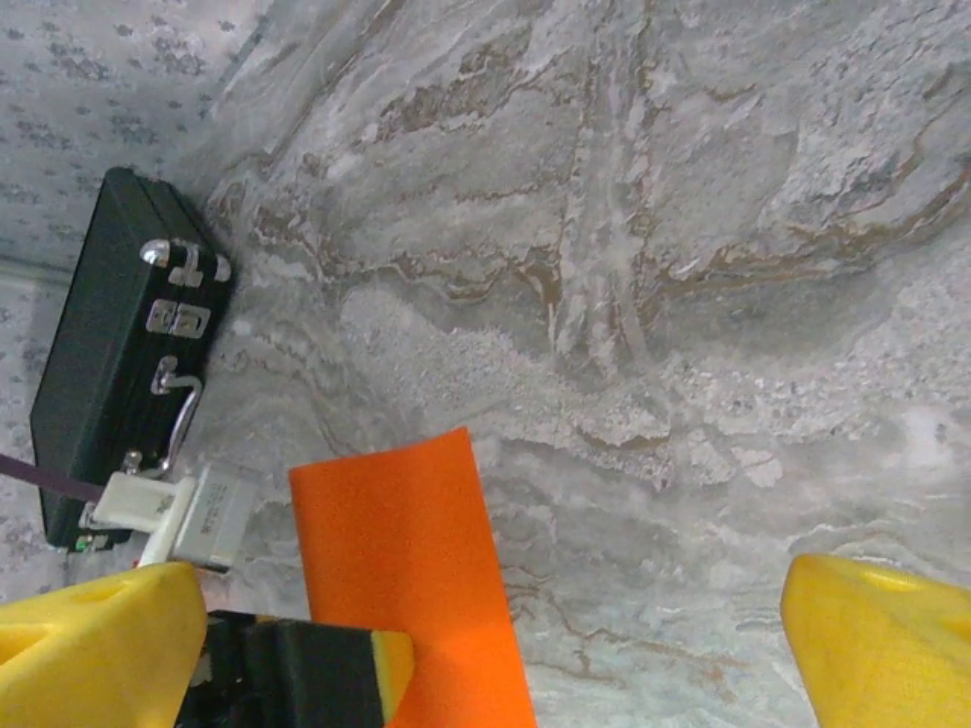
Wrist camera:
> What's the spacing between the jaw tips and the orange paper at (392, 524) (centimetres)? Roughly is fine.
22 centimeters
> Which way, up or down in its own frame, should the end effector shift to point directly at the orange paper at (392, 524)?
down
